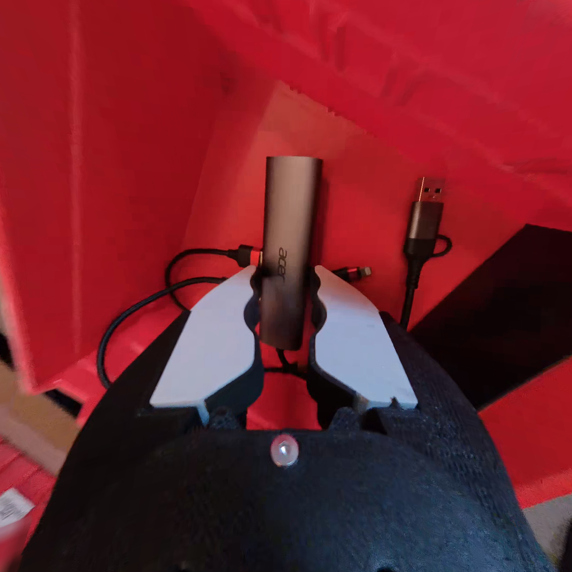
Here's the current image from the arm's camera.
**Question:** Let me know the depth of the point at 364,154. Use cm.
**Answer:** 13.2

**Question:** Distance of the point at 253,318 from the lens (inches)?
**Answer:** 4.2

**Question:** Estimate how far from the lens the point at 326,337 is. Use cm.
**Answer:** 8.2

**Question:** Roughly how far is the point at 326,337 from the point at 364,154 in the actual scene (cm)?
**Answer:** 10.7

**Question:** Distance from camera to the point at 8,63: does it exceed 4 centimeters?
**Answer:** Yes.

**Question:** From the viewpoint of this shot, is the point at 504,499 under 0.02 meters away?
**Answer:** No.

